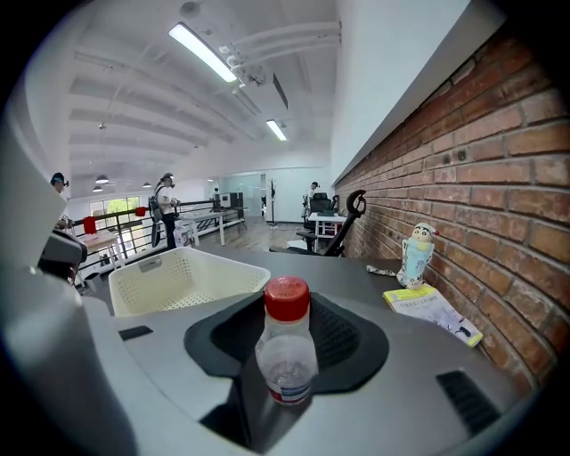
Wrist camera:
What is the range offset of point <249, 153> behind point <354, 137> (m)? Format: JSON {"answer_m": 3.97}
